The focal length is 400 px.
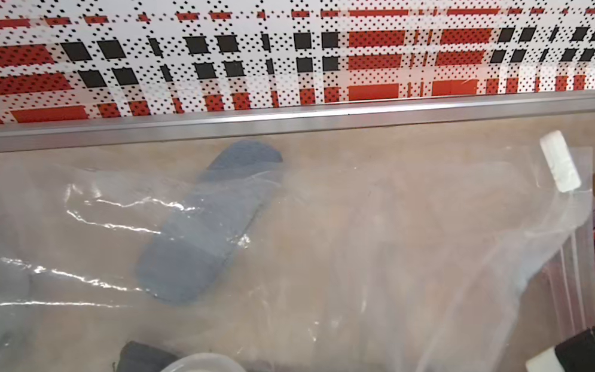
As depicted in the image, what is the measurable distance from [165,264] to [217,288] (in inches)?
1.79

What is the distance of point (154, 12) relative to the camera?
17.50 inches

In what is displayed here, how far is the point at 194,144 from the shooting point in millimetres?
486

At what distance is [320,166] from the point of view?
0.454 m

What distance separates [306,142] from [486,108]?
24.5 centimetres

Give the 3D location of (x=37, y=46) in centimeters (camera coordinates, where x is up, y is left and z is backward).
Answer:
(13.0, 24.3, -47.2)

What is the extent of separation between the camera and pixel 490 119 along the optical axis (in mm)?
482

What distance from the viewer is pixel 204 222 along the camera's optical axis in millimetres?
401

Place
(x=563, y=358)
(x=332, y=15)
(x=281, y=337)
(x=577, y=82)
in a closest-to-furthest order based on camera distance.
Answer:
(x=563, y=358) < (x=281, y=337) < (x=332, y=15) < (x=577, y=82)

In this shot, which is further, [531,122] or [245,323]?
[531,122]

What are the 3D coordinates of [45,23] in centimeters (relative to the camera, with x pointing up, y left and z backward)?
(14.6, 22.6, -45.1)

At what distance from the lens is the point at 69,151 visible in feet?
1.627

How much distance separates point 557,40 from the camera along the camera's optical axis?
464 mm

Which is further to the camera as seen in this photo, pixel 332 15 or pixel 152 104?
pixel 152 104

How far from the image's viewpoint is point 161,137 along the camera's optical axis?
518 millimetres

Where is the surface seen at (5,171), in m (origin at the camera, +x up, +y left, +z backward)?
(0.016, 0.271, -0.484)

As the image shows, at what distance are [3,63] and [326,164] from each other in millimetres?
327

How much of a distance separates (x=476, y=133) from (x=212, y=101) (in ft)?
1.084

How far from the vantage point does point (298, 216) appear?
0.419 m

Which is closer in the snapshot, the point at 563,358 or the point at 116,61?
the point at 563,358

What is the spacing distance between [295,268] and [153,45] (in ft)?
0.891

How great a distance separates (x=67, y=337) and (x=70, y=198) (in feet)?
0.430

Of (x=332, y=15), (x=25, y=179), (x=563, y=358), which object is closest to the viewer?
(x=563, y=358)
